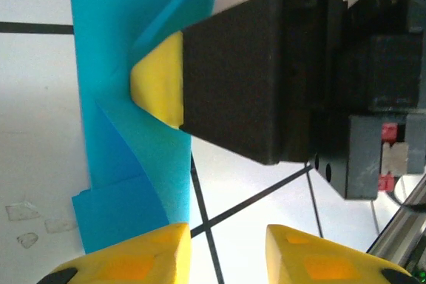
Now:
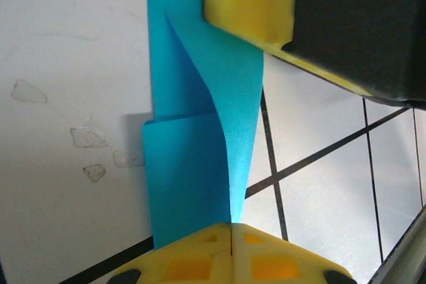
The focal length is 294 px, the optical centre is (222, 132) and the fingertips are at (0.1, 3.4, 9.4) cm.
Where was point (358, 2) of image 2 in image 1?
[229, 95]
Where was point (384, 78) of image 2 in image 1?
[256, 150]
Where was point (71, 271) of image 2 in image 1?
out of view
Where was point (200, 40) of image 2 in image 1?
[129, 118]
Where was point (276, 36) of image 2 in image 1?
[172, 120]
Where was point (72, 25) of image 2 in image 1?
[7, 123]
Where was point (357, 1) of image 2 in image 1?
[228, 94]
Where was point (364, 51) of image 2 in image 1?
[239, 130]
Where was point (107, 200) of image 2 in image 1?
[39, 262]
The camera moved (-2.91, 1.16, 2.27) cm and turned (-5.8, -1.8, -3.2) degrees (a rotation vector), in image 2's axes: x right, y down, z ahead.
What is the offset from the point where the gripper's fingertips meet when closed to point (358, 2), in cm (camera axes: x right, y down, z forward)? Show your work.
Match in image 1: (229, 95)
Lens distortion: small
Without the rotation = (229, 95) rotated by (5.8, 1.8, 3.2) degrees = (241, 65)
Parallax in x = 241 - 358 = -117 px
Pixels from centre = 241 - 222 = 19 px
Depth = (focal length * move right - pixels from centre * move ahead) / parallax = (294 * (-2.91) - 19 * 2.27) / (-117) = (-855.54 - 43.13) / (-117) = -898.67 / (-117) = 7.7 cm
Right of the camera = (x - centre x) * depth / focal length = (358 - 222) * 7.7 / 294 = 3.6 cm
Down from the camera = (y - centre y) * depth / focal length = (2 - 132) * 7.7 / 294 = -3.4 cm
Offset = (right, down, depth) - fingertips = (3.6, -3.4, 7.7) - (0.1, 3.4, 9.4) = (3.5, -6.8, -1.7) cm
Between the fingers? no
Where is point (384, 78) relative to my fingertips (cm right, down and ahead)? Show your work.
Match in image 1: (256, 150)
Lens distortion: small
Without the rotation = (256, 150) rotated by (5.8, 1.8, 3.2) degrees = (265, 122)
Parallax in x = 265 - 384 = -119 px
Pixels from centre = 265 - 222 = 43 px
Depth = (focal length * move right - pixels from centre * move ahead) / parallax = (294 * (-2.91) - 43 * 2.27) / (-119) = (-855.54 - 97.61) / (-119) = -953.15 / (-119) = 8.0 cm
Right of the camera = (x - centre x) * depth / focal length = (384 - 222) * 8.0 / 294 = 4.4 cm
Down from the camera = (y - centre y) * depth / focal length = (78 - 132) * 8.0 / 294 = -1.5 cm
Offset = (right, down, depth) - fingertips = (4.4, -1.5, 8.0) - (0.1, 3.4, 9.4) = (4.3, -4.9, -1.4) cm
Between the fingers? no
